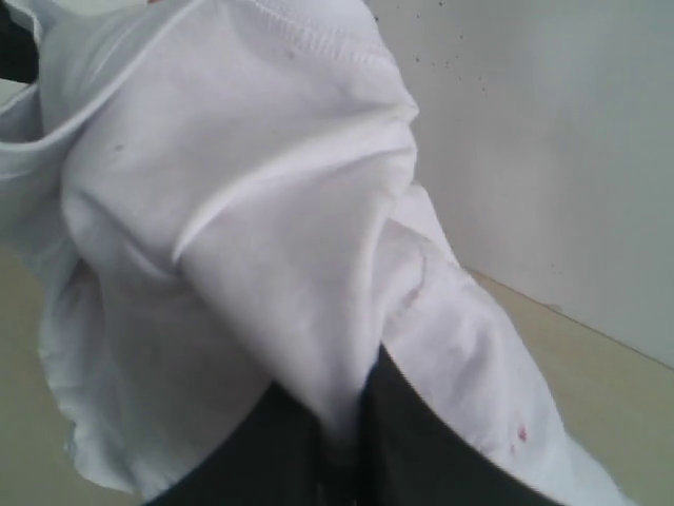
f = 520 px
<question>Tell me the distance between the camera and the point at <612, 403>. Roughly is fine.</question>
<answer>571mm, roughly.</answer>
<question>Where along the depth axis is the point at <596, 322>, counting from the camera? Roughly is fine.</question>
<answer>It's 631mm away.</answer>
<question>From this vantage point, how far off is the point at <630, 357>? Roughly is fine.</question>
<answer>The depth is 617mm.</answer>
